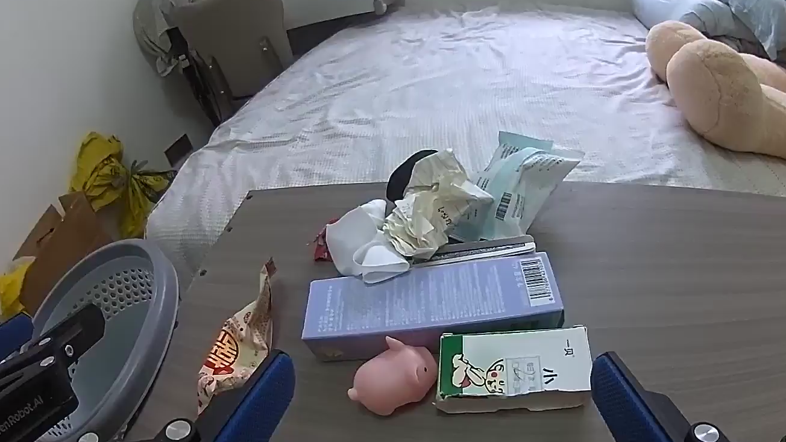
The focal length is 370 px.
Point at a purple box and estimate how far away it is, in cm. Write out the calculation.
Pixel: (491, 294)
Opposite edges: (426, 267), (436, 352)
Size in pixels = √((436 - 426)² + (352 - 267)²) = 86 px
True size ≈ 5.1 cm
Depth = focal length × true size / size in pixels = 370 × 5.1 / 86 = 21.9 cm
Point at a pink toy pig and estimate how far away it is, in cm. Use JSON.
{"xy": [398, 378], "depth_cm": 18.6}
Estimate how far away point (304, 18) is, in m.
1.174
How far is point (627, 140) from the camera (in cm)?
52.8
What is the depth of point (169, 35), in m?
0.965
